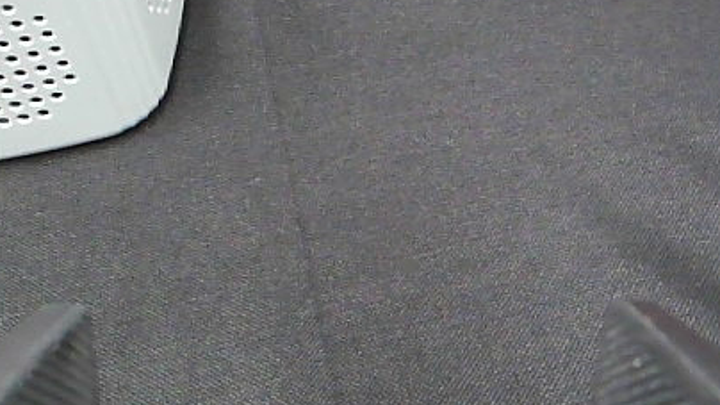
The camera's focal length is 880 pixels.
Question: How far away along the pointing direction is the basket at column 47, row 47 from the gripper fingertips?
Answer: roughly 30.9 centimeters

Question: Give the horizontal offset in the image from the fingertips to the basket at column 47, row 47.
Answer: left 13.7 centimeters

